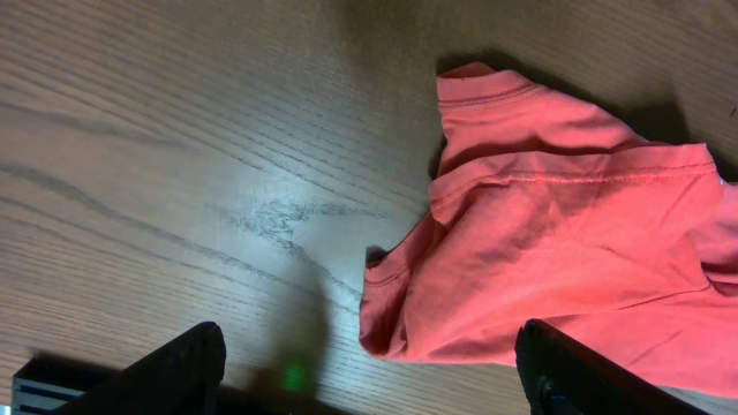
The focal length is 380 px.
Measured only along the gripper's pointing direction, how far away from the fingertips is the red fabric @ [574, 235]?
Approximately 14.4 centimetres.

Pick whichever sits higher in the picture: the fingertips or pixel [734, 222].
Pixel [734, 222].

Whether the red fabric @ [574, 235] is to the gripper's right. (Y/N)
Y.

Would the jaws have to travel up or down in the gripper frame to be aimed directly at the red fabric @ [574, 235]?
Down.

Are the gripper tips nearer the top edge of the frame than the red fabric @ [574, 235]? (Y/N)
N.

